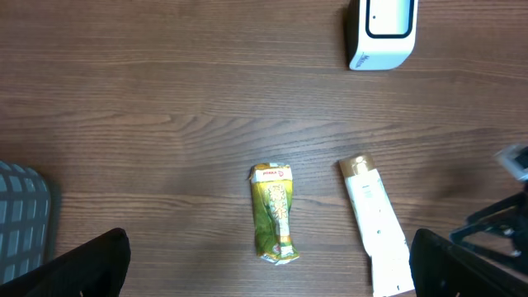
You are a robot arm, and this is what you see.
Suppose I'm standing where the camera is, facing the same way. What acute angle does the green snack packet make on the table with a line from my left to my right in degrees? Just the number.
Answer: 88
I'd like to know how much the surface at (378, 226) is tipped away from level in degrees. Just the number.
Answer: 12
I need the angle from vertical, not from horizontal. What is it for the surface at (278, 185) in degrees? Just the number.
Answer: 75
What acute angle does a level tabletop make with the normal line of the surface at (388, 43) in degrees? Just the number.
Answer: 70
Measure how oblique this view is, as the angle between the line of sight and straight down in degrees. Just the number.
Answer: 9
